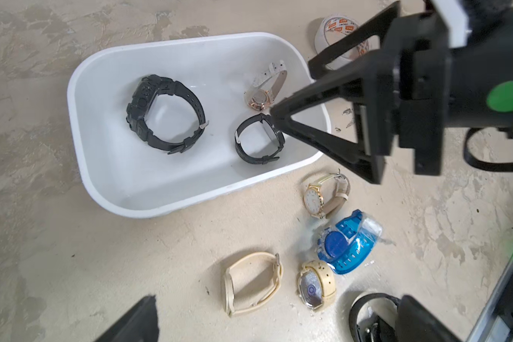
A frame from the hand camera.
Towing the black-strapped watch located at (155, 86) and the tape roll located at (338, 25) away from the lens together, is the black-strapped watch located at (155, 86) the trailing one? yes
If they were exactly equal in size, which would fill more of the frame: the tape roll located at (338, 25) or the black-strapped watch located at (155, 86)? the black-strapped watch
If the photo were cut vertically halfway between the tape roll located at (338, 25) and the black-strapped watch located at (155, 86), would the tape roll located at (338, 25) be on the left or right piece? right
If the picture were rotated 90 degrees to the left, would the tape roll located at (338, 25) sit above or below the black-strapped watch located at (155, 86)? above
